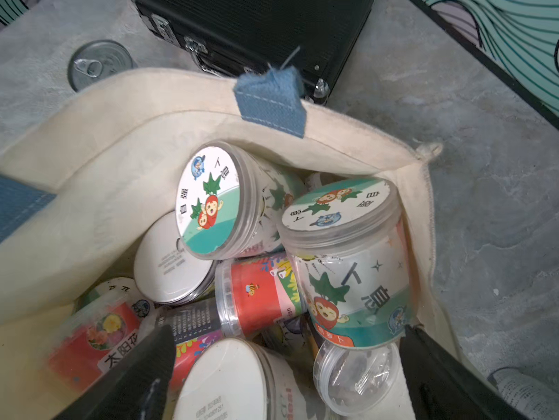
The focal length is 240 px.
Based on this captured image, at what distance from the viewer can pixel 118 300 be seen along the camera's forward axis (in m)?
0.203

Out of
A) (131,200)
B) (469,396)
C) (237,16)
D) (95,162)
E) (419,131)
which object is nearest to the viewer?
(469,396)

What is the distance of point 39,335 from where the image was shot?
0.622ft

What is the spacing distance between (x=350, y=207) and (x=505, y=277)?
0.352m

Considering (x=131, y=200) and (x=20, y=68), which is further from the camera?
(x=20, y=68)

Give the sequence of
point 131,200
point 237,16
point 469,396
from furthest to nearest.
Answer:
point 237,16 → point 131,200 → point 469,396

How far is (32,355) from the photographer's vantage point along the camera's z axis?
0.596 feet

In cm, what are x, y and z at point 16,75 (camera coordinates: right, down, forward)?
(-40.8, -19.3, 38.2)

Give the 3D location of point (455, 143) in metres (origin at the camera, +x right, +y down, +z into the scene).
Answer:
(0.280, -0.098, 0.360)

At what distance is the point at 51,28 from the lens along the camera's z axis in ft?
1.288

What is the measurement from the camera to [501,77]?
0.377 m

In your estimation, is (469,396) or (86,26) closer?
(469,396)

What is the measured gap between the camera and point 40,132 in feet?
0.393

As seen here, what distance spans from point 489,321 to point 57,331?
484 mm

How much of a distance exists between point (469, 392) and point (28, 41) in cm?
63.0

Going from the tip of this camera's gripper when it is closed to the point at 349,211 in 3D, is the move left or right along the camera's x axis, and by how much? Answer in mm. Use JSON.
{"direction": "right", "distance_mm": 38}

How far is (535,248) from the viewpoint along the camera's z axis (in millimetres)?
333

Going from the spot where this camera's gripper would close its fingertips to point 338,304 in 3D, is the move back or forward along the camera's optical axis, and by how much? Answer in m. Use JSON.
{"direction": "forward", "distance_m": 0.058}

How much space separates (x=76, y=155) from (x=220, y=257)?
0.103m

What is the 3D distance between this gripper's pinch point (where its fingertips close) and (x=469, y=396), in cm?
5.8

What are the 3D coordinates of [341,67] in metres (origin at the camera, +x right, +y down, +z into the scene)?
(0.090, -0.192, 0.335)

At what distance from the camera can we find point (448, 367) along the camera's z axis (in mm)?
69

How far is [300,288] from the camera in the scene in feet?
0.583

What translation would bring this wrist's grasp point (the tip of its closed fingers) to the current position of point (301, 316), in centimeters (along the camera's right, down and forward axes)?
(1.6, 3.9, 11.7)

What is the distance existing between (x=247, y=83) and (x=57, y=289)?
21.2 cm

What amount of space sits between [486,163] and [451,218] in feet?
0.342

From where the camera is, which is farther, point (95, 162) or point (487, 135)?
point (487, 135)
